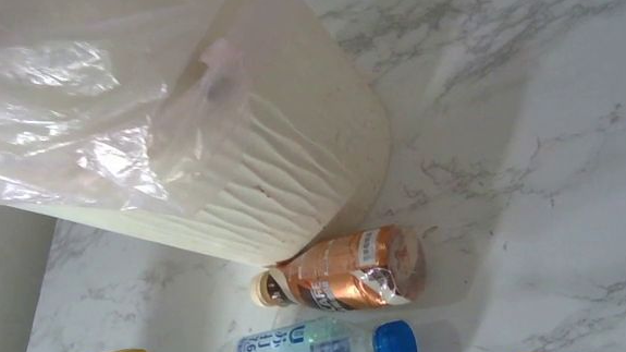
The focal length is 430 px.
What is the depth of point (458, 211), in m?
0.337
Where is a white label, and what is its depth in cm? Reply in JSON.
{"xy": [368, 239], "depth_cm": 29.9}
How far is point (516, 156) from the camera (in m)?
0.325
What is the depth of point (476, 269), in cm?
31.4
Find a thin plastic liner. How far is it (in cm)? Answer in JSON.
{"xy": [95, 28], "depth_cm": 15.9}
